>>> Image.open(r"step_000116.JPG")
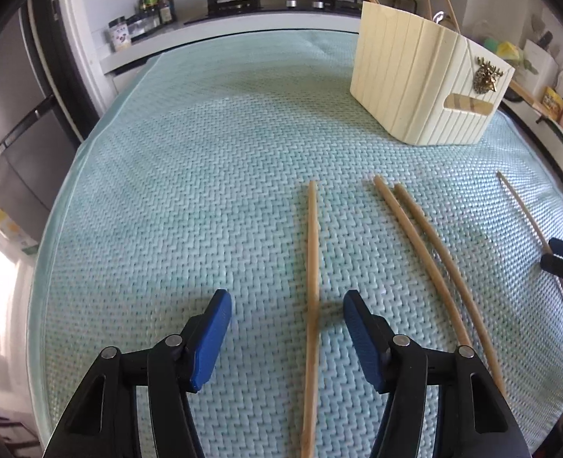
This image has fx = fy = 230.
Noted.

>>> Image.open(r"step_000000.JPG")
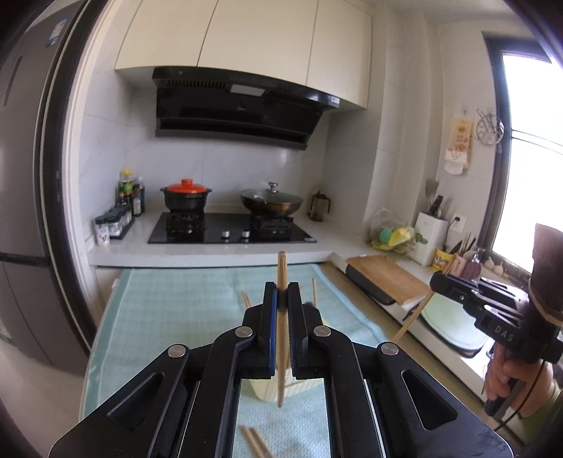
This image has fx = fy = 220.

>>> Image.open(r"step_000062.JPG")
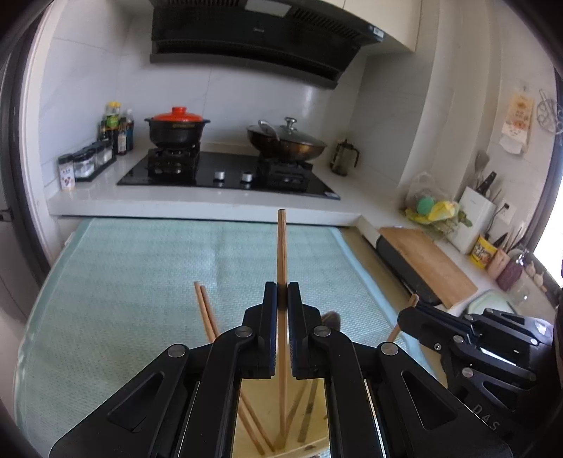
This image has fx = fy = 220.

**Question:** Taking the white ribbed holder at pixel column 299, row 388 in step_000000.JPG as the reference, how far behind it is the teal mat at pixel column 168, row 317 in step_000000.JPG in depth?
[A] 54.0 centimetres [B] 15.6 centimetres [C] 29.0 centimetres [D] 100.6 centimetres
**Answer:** [B]

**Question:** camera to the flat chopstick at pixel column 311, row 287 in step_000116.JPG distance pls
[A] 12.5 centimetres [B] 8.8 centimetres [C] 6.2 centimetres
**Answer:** [A]

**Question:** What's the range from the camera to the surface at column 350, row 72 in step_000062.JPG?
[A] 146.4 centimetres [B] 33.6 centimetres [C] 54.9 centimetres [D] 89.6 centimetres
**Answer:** [D]

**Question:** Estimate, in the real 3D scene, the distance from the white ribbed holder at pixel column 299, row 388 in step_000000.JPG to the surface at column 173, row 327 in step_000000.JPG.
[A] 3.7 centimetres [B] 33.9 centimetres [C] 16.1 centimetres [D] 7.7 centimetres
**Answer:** [B]

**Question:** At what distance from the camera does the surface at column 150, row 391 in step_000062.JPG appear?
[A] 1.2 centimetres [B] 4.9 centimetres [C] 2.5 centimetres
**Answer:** [B]

